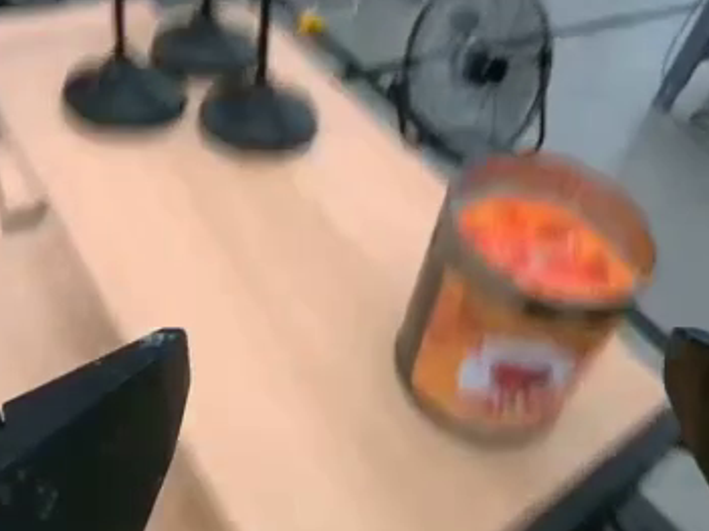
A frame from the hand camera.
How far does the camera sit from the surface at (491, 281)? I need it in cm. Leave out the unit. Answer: 20.8
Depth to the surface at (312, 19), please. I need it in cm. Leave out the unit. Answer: 249.9
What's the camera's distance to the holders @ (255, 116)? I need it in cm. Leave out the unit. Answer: 36.6
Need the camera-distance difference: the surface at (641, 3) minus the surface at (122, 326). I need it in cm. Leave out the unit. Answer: 300.6
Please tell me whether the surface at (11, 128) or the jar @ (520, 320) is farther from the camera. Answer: surface at (11, 128)
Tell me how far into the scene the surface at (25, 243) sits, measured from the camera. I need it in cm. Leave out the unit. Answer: 48.2
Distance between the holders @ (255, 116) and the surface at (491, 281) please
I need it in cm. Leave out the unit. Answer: 20.7
